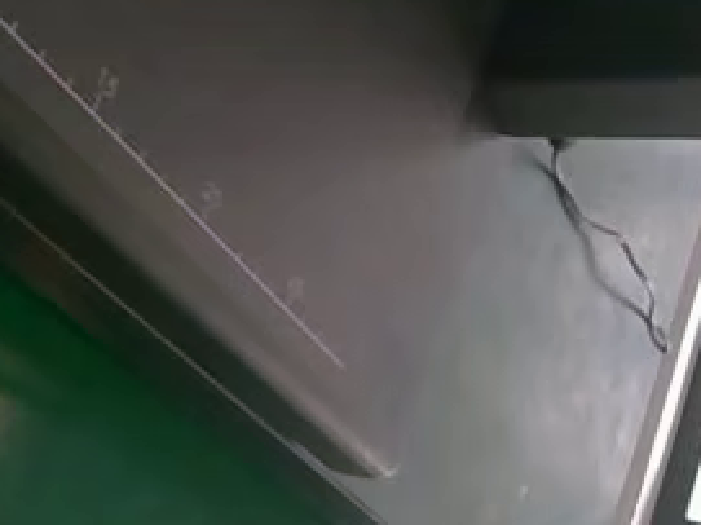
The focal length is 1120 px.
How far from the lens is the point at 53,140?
265 millimetres

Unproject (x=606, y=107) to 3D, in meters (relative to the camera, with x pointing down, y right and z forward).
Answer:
(-0.055, 0.091, 0.417)

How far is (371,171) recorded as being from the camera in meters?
0.376

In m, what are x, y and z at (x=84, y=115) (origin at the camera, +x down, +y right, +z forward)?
(-0.035, -0.065, 0.271)

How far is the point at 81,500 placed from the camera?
1.181 feet

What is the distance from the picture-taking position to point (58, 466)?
1.149ft

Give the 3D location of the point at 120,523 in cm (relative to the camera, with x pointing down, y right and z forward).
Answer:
(9.1, -8.0, 37.7)

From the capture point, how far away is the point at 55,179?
271 mm

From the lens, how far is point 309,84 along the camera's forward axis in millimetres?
345

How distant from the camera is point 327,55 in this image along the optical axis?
0.350 metres

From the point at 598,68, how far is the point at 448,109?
54mm

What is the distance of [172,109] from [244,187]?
0.036 m

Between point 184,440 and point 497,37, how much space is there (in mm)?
192

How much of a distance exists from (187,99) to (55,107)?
4.5 cm

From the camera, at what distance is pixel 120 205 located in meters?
0.285

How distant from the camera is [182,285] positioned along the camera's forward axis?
1.016 ft
